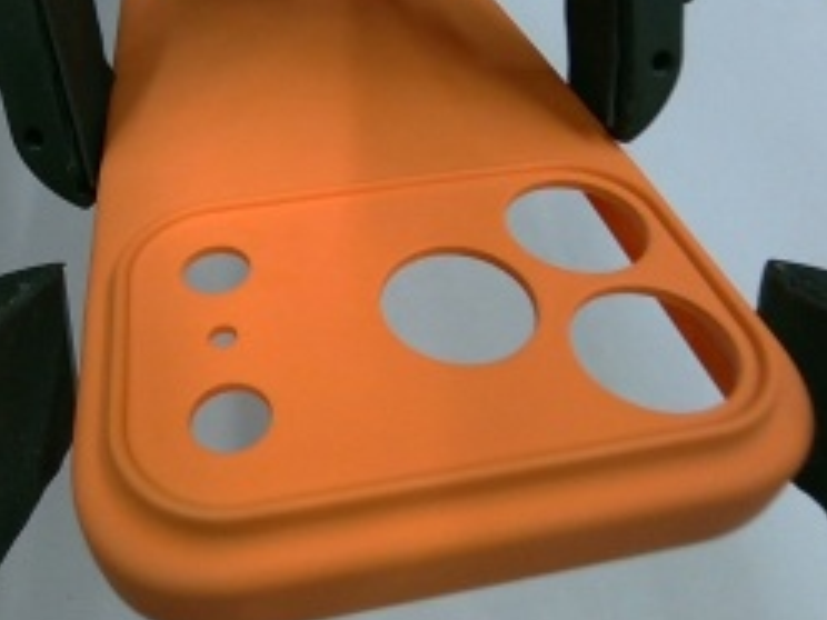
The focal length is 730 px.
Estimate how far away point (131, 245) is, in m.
0.079
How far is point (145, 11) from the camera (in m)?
0.139
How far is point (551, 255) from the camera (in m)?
0.253
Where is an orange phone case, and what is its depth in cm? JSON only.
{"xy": [345, 108], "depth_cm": 10.0}
